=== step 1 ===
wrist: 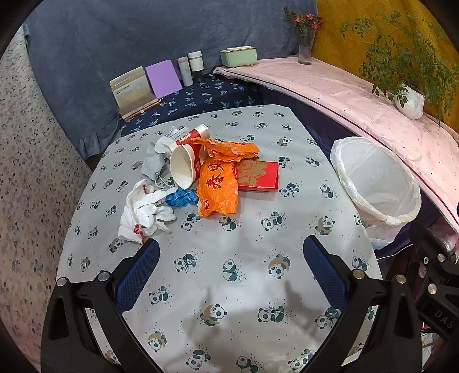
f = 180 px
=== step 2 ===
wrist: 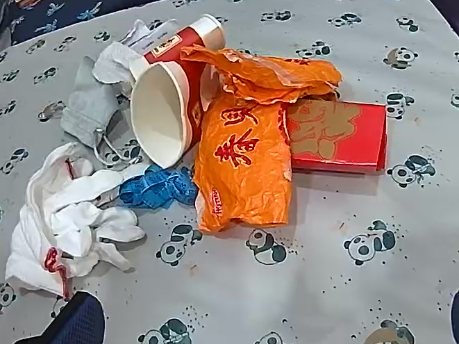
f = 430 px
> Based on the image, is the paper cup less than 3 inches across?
Yes
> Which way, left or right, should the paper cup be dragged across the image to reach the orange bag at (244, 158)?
Right
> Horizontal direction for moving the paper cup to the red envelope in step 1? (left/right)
Right
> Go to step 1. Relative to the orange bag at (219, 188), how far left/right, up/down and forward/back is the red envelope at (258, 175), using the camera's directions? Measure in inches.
Right: 2.5 inches / up: 0.9 inches / forward: 0.3 inches
